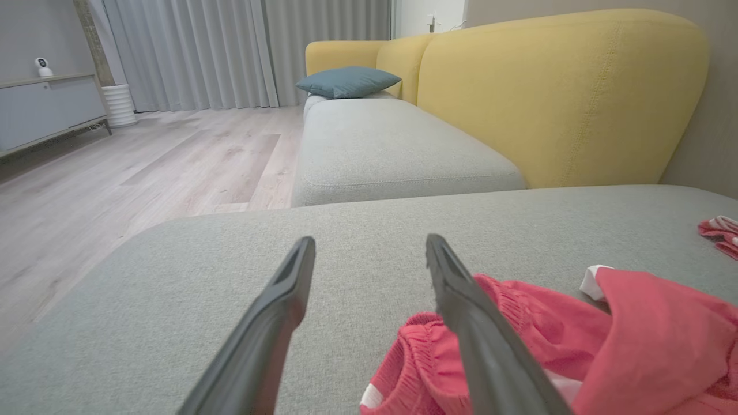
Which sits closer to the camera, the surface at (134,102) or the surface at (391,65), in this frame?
surface at (391,65)

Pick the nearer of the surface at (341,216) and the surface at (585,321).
surface at (585,321)

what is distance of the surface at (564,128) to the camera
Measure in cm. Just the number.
60.7

